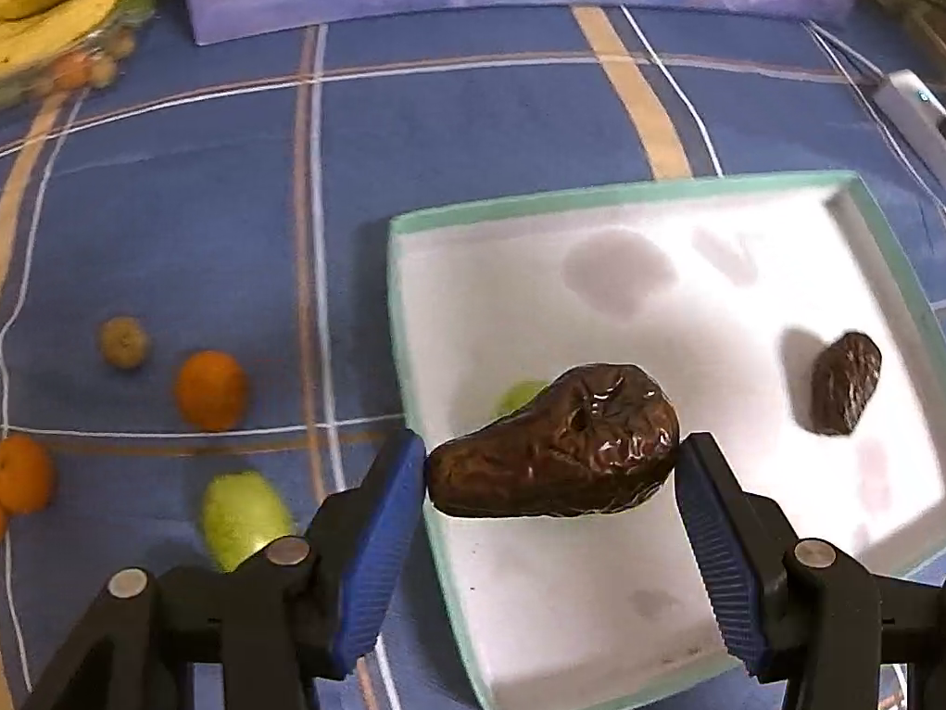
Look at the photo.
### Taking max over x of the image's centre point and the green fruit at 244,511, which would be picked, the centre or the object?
the centre

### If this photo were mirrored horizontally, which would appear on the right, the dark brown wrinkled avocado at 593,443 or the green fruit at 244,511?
the green fruit

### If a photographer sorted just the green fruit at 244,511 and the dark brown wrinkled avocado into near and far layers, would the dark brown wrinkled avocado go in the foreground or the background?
the foreground

